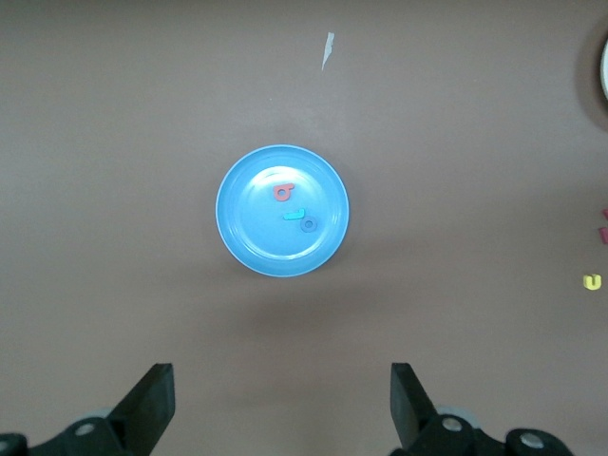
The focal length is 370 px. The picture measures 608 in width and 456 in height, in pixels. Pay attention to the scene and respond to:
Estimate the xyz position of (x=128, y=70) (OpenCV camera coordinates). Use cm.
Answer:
(-26.2, -23.7, 53.6)

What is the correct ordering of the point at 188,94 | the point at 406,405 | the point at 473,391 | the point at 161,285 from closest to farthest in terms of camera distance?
1. the point at 406,405
2. the point at 188,94
3. the point at 161,285
4. the point at 473,391

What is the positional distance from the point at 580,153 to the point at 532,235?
146mm

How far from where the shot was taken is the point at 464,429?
0.101 meters

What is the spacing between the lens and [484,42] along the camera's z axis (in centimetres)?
54.5

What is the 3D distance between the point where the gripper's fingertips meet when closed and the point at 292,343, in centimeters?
45.0

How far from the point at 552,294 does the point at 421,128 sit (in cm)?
34.9

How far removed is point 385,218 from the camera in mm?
577

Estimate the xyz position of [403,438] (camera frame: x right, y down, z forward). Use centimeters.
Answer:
(3.4, 7.3, 12.9)

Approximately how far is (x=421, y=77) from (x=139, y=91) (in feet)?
1.379

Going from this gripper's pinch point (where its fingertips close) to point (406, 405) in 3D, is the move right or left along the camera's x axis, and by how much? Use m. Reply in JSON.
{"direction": "right", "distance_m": 0.044}

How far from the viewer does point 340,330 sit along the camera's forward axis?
598mm

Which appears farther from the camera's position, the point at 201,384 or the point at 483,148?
the point at 201,384

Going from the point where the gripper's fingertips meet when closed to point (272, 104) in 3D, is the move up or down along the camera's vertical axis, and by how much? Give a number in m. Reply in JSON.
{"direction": "up", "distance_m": 0.254}

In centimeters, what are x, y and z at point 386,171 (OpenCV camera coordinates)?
(12.2, -9.3, 56.7)

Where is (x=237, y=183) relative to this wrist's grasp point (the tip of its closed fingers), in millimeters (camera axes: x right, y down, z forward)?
(-93, -135, 388)

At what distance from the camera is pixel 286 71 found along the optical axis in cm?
54.3

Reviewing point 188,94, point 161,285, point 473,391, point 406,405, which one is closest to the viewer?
point 406,405

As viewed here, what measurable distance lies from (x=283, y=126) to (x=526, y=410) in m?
0.626

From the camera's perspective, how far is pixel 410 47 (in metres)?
0.543

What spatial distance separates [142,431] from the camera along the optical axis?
0.121 metres

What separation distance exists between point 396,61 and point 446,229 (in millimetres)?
268

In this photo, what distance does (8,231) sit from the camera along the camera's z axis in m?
0.562

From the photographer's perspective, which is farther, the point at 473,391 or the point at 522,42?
the point at 473,391

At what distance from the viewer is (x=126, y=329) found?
588 mm

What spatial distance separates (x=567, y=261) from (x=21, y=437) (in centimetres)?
70.6

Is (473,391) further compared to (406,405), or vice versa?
(473,391)
